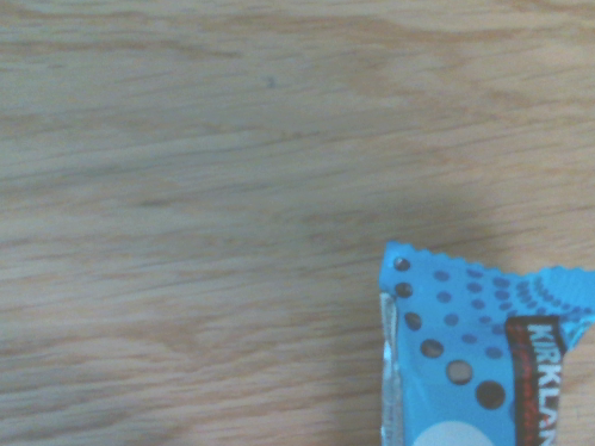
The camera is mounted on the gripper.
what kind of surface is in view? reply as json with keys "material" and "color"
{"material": "wood grain", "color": "light brown"}
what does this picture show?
a blurry close-up of a blue kirkland snack wrapper with dark dots, partly cut off at the lower right, on a light wood-grain surface.
What's the 3D distance the protein bar @ column 485, row 389 to the spot at pixel column 234, row 211, in metres? No need to be exact.
0.06
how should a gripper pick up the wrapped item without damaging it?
grip it gently by the sides
Tell me the distance from the viewpoint to the protein bar @ column 485, row 389. Measure in metres. No need to be exact.
0.13
